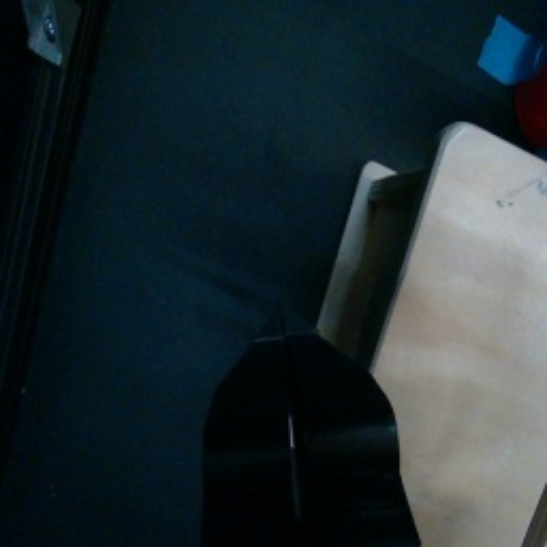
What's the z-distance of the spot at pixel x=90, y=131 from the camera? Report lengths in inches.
9.1
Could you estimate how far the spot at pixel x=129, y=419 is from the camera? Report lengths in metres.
0.258
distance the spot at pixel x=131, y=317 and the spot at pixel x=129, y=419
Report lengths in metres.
0.062
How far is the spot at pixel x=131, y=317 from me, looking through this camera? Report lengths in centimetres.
24.8
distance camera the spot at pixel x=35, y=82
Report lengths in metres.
0.216
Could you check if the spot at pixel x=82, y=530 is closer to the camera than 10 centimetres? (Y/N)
N.
